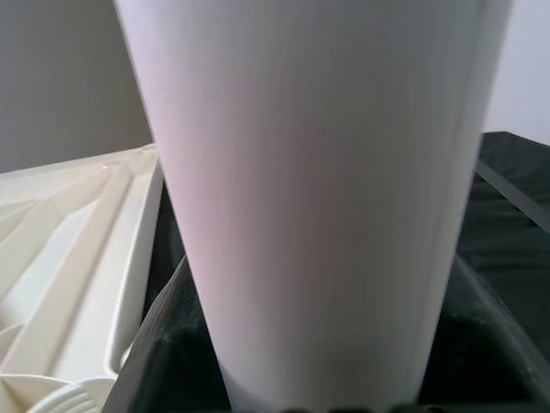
Looking through the camera, the spot at (176, 298) is about 0.064 m away.
Compared with the spot at (257, 275), the spot at (39, 372) is farther from the lens by 0.152 m.
Measured from the camera, the spot at (461, 323) is 0.062 m away.
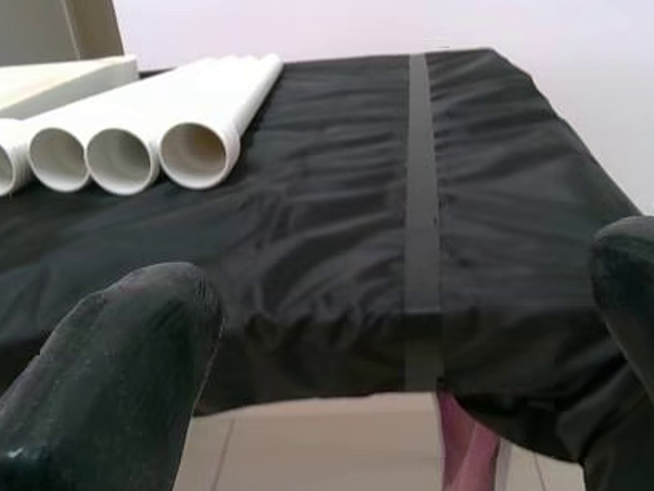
Looking through the camera, the spot at (24, 135) is about 0.484 m away.
Compared with the spot at (154, 360), the spot at (437, 194) is farther from the lens by 0.333 m.
Measured from the camera, the spot at (109, 319) is 0.079 m away.
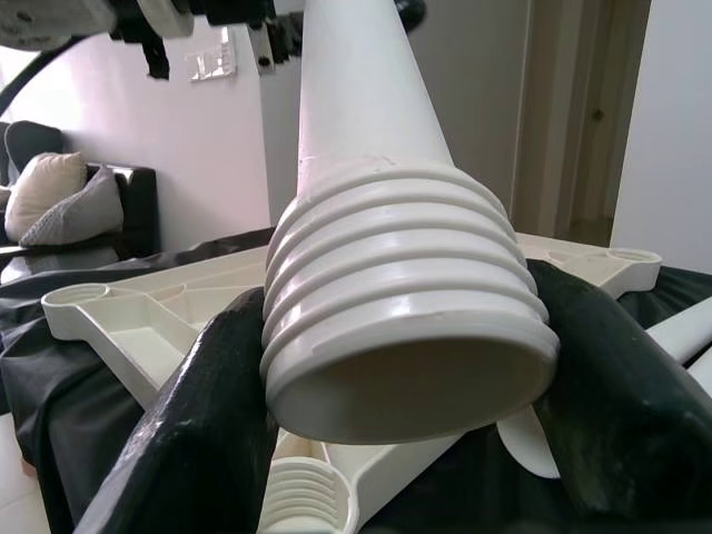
Looking through the camera, the spot at (442, 248) is about 0.063 m away.
Compared with the spot at (306, 396), the spot at (369, 463) is farther from the lens by 0.144 m.
Measured from the camera, the spot at (23, 363) is 0.314 m away.
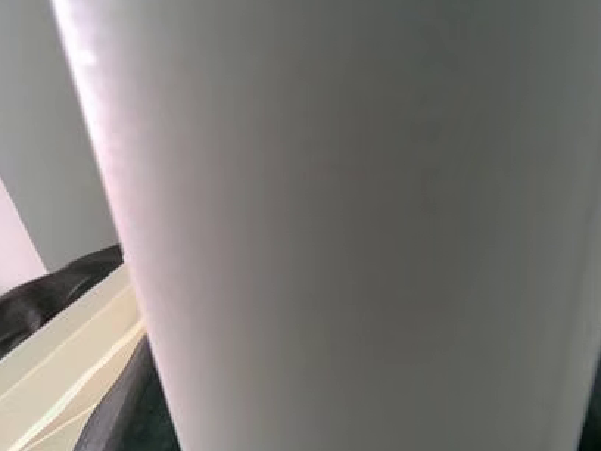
Looking through the camera, the spot at (401, 204) is about 0.049 m away.
Measured from the camera, the spot at (578, 304) is 0.059 m away.
